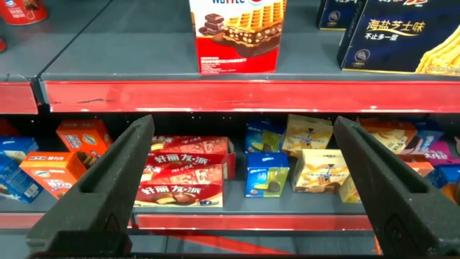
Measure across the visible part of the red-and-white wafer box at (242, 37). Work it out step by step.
True span ≈ 8.5 cm
Endpoints: (195, 37), (280, 37)
Apparent span = 280 − 195 = 85 px
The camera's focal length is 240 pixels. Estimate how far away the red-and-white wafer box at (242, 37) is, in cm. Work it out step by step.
Depth = focal length × true span ÷ apparent span = 240 × 8.5 ÷ 85 = 24.0 cm
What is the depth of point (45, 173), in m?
0.476
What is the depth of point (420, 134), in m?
0.537
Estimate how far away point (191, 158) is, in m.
0.519
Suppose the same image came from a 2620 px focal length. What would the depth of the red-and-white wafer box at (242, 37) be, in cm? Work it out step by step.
Depth = focal length × true span ÷ apparent span = 2620 × 8.5 ÷ 85 = 262.0 cm
